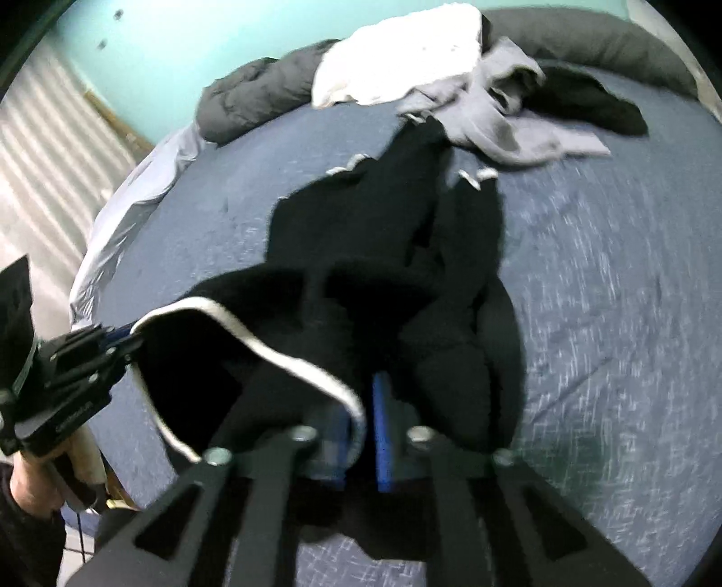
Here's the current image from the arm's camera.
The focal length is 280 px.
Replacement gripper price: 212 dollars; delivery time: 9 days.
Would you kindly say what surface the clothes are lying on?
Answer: They are lying on what looks like a bed with a blue-grey cover.
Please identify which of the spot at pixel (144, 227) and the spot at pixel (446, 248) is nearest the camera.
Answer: The spot at pixel (446, 248)
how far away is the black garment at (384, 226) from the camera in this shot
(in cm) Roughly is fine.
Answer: 23 centimeters
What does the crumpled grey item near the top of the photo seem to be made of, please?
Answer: Soft fabric
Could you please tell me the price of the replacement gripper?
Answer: The replacement gripper costs 212 dollars.
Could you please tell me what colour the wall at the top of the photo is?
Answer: The wall is a pale turquoise green.
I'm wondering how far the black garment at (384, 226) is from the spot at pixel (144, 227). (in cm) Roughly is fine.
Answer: 101 centimeters
